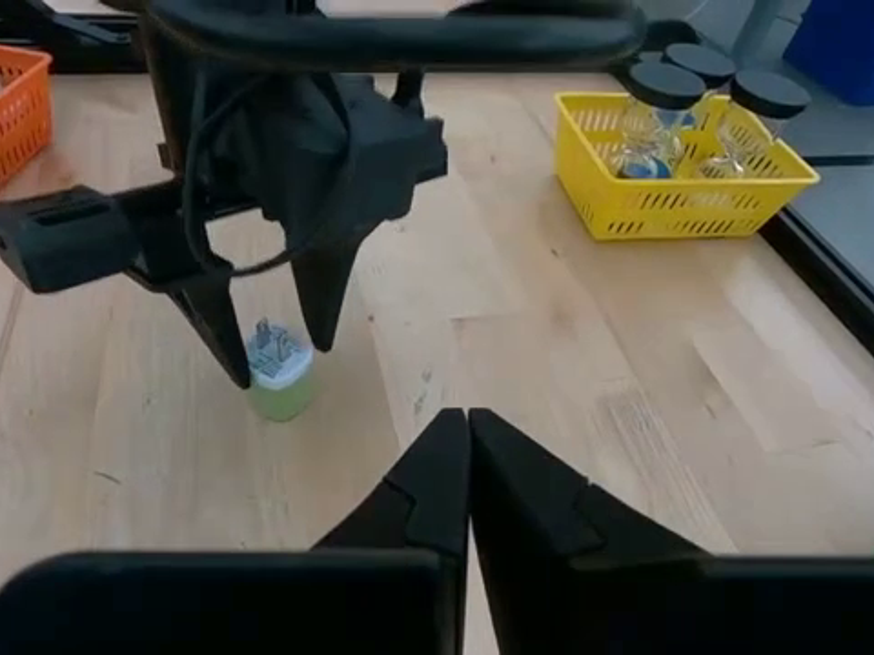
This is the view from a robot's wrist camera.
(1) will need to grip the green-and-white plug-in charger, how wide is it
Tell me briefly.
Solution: The physical width of the green-and-white plug-in charger comes out to 2.6 centimeters.
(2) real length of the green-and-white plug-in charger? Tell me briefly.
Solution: The longest measurement of the green-and-white plug-in charger is around 4.6 centimeters.
